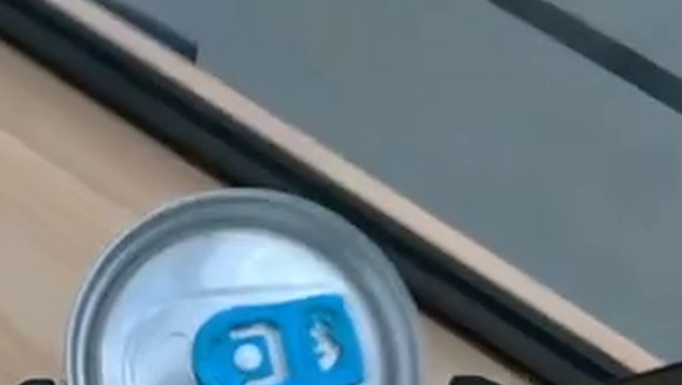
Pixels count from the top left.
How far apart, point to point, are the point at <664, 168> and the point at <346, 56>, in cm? About 62.2 centimetres apart.
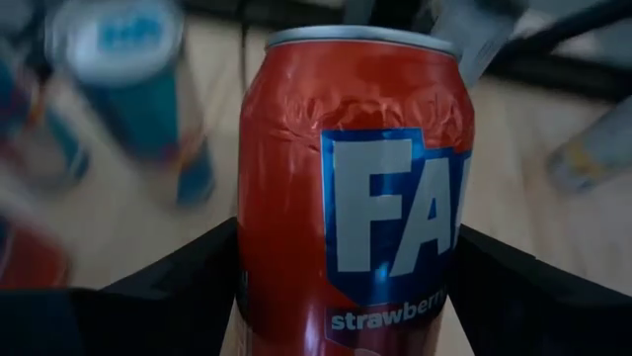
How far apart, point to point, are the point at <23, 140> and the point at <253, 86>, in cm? About 19.8 centimetres apart.
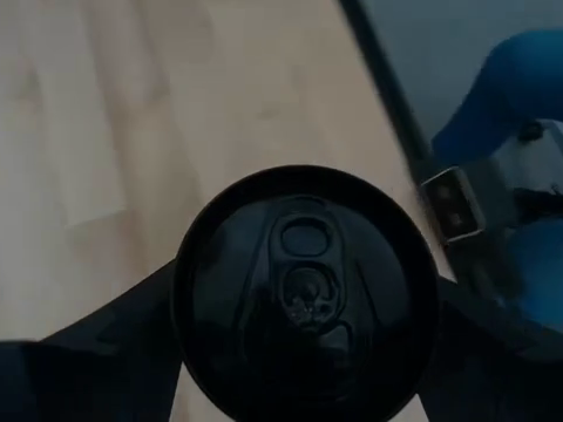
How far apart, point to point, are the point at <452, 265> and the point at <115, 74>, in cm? About 29.1 centimetres apart.
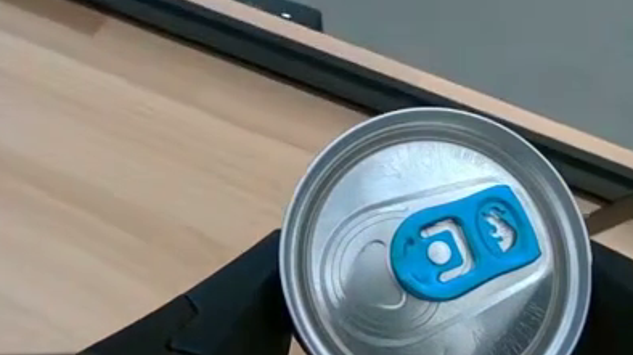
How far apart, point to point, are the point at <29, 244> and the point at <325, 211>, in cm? About 20.2 centimetres apart.
